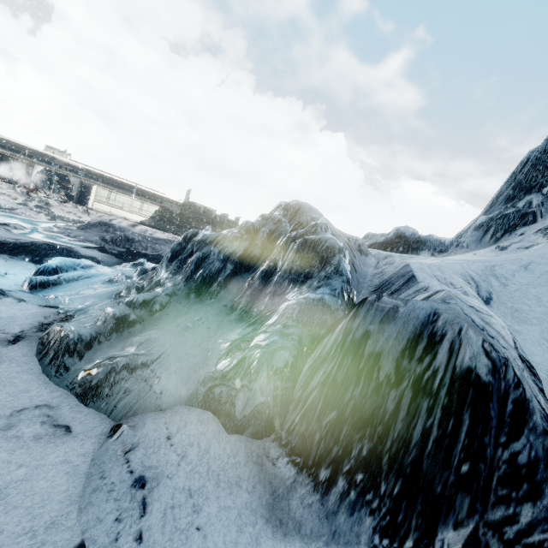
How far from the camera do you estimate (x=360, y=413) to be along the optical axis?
128 inches

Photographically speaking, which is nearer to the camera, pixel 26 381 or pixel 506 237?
pixel 26 381

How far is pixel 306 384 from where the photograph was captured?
12.9 feet

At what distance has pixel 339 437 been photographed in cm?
330

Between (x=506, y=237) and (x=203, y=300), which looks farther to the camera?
(x=506, y=237)

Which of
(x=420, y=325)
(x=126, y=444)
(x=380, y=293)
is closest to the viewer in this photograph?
(x=420, y=325)

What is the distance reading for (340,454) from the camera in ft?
10.5

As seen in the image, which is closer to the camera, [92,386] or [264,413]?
[264,413]

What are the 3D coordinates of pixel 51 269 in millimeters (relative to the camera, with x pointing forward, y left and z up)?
(8875, 7197, 153)

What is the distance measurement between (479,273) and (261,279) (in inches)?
281

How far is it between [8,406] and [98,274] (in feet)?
20.3

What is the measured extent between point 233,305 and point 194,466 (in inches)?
120

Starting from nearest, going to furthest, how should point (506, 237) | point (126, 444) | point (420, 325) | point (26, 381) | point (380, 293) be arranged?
1. point (420, 325)
2. point (126, 444)
3. point (26, 381)
4. point (380, 293)
5. point (506, 237)

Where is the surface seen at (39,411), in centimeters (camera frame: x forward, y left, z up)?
(400, 342, -201)

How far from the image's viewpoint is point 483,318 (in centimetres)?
332

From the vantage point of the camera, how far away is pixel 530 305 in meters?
7.00

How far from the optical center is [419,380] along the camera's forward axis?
3.00 m

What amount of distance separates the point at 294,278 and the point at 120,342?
3.49 meters

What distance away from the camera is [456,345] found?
2.92 metres

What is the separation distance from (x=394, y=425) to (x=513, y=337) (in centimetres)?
178

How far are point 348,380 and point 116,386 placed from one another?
369 cm

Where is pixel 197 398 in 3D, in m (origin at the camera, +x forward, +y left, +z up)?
(4.23, 1.18, -1.92)

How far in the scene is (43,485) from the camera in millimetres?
3027
